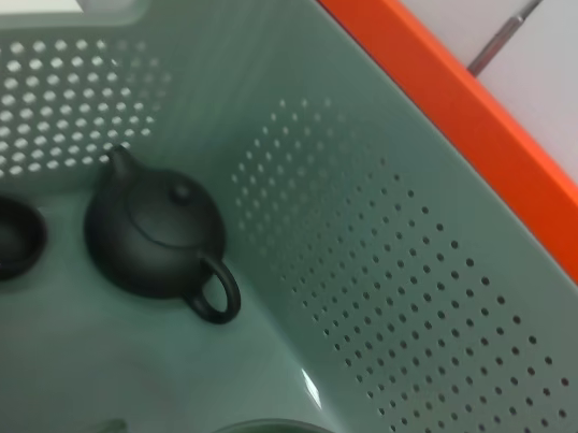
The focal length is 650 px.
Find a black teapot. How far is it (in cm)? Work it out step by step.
Location: (154, 226)
Edges: (149, 296), (193, 180)
Size in the image = sqrt((193 - 149)**2 + (296 - 180)**2) = 124 px
Physical size ~ 6.8 cm
Distance from the camera = focal length * physical size / size in the image = 650 * 6.8 / 124 = 35.6 cm
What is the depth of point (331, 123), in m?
0.312
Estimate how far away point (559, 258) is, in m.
0.252
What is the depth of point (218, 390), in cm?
34.7
